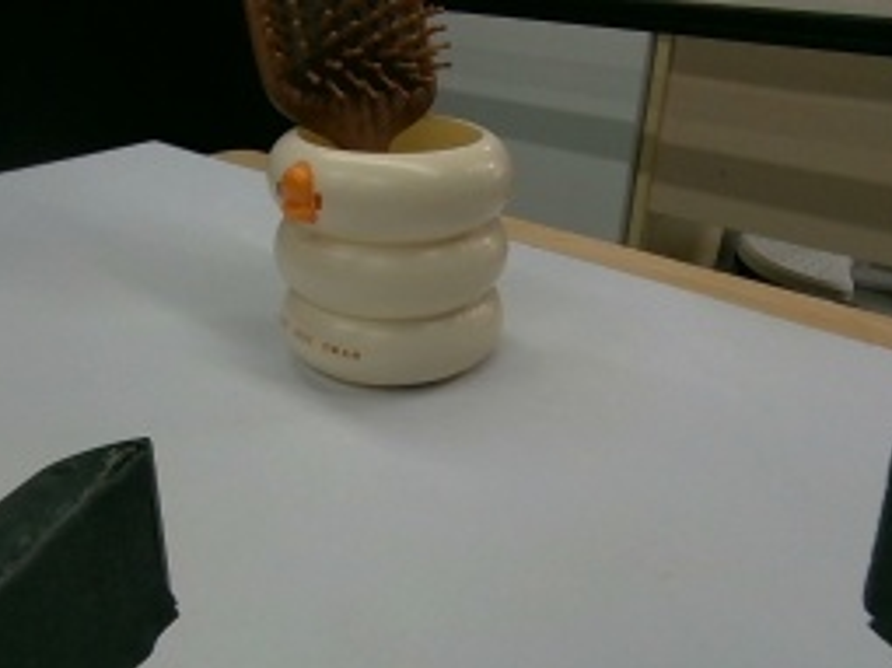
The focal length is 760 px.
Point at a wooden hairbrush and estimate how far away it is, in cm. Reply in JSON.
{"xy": [348, 50], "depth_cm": 30.2}
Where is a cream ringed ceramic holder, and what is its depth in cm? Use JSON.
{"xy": [390, 243], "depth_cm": 29.4}
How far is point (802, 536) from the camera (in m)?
0.259
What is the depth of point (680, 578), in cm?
24.1
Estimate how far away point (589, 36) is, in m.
1.428
